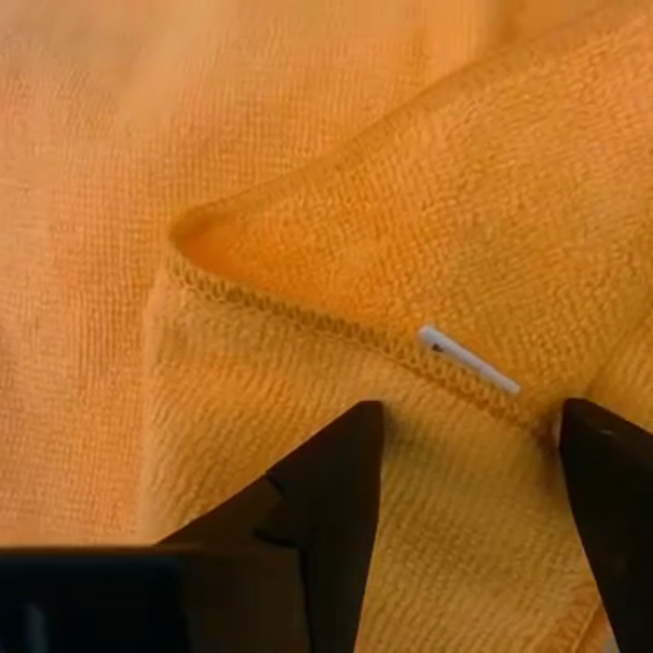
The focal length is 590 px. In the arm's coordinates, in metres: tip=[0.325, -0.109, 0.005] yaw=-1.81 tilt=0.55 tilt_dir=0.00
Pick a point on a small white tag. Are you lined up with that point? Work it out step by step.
Small white tag: pixel (468, 360)
Where the gripper would land: (467, 435)
Offset right in the image ≈ 0.001 m
Offset up in the image ≈ 0.014 m
Image right, in the arm's axes = (cos(yaw), sin(yaw)) = (cos(-1.81), sin(-1.81)) = (-0.237, -0.972)
Image up, in the arm's axes = (-sin(yaw), cos(yaw)) = (0.972, -0.237)
Move = offset right × image right + offset up × image up = 0.001 × (-0.237, -0.972) + 0.014 × (0.972, -0.237) = (0.013, -0.004) m
Target = tip + move = (0.325, -0.109) + (0.013, -0.004) = (0.338, -0.113) m
Length of the move = √(0.013² + (-0.004)²) = 0.014 m
Lined up (within 0.02 m)? 0.014 < 0.02, so yes
